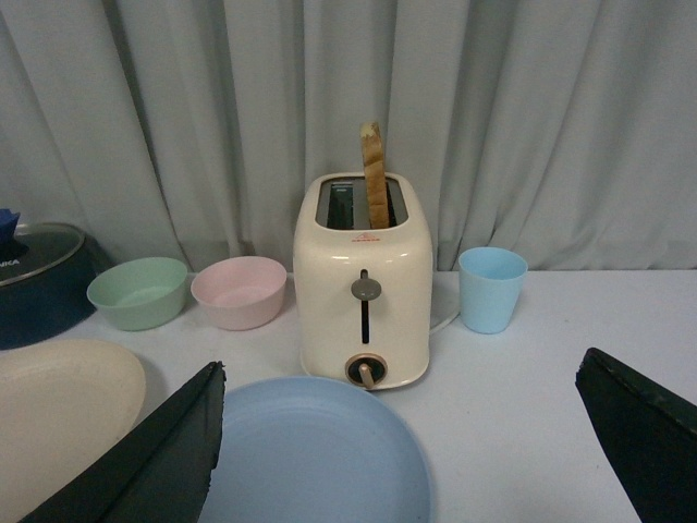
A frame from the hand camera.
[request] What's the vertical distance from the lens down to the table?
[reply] 0.33 metres
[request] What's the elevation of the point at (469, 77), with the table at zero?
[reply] 0.26 metres
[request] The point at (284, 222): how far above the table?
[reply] 0.09 metres
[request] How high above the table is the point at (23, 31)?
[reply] 0.32 metres
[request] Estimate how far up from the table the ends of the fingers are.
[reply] 0.26 metres
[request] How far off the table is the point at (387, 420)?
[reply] 0.02 metres
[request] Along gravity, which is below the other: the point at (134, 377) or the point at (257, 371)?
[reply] The point at (257, 371)
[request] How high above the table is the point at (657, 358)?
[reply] 0.00 metres
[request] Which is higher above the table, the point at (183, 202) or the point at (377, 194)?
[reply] The point at (377, 194)
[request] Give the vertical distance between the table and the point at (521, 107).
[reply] 0.24 metres
